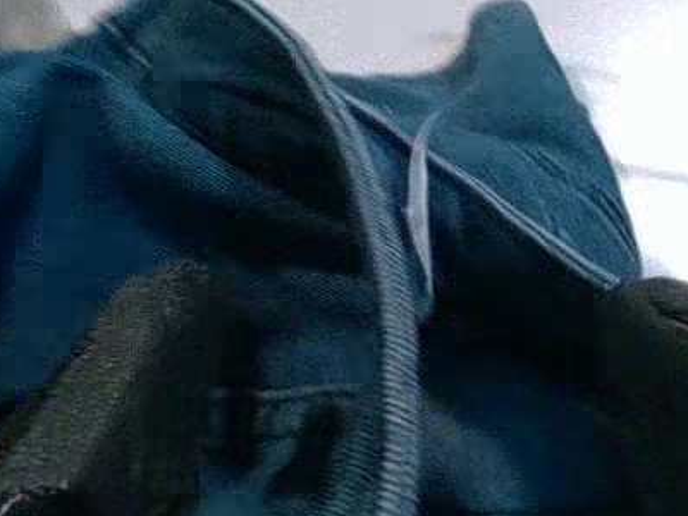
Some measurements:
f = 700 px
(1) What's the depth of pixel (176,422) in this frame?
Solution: Close to 3.1 inches.
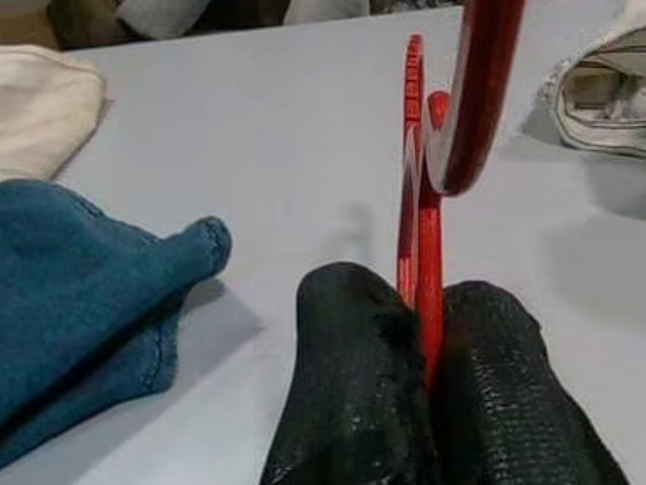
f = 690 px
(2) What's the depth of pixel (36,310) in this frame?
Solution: Close to 10.2 inches.
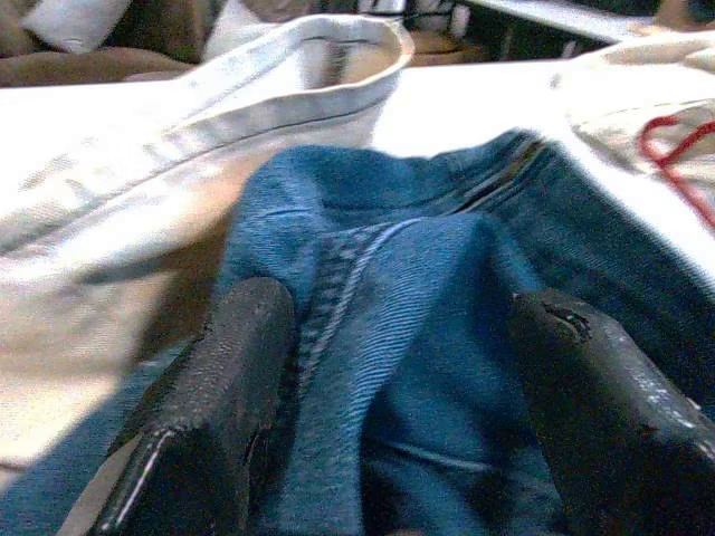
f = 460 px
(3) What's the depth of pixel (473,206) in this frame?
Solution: Close to 5.8 inches.
